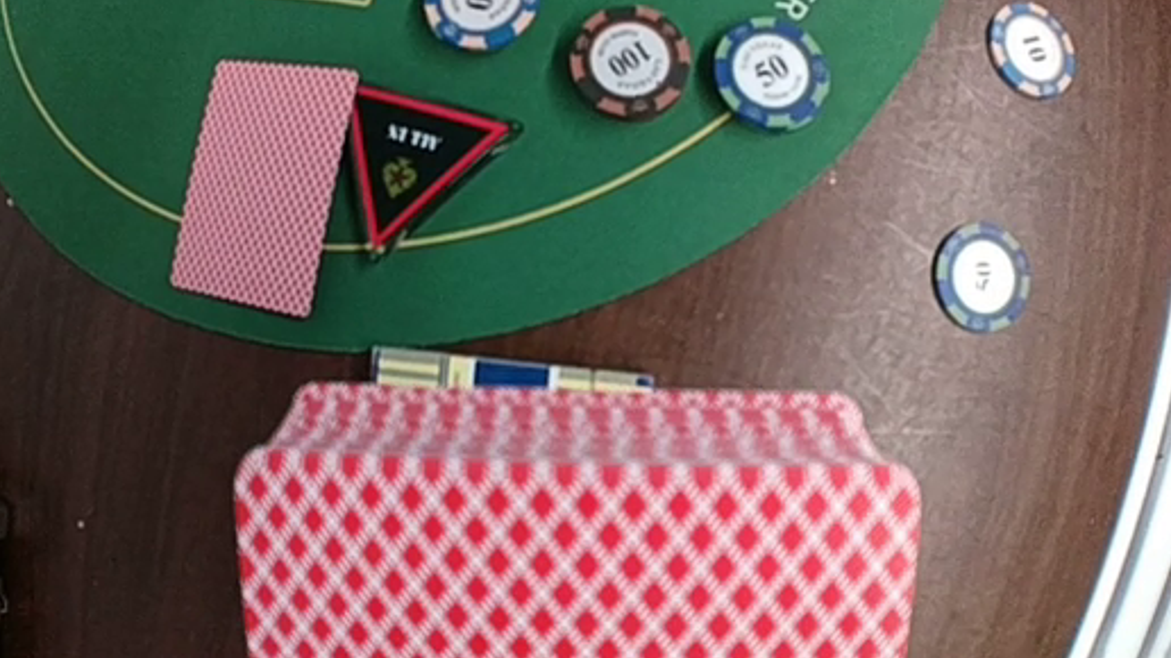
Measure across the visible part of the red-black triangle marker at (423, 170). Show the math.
Actual span ≈ 4.3 cm
Endpoints: (410, 228), (440, 105)
Span in pixels = √((440 − 410)² + (228 − 105)²) = 127 px
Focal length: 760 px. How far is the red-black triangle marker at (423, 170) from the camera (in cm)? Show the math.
Depth = focal length × actual span / span in pixels = 760 × 4.3 / 127 = 25.7 cm
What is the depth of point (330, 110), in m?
0.25
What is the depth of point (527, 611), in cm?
6.4
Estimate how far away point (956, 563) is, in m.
0.25
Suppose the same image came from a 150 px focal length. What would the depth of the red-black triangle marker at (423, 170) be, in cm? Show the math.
Depth = focal length × actual span / span in pixels = 150 × 4.3 / 127 = 5.1 cm
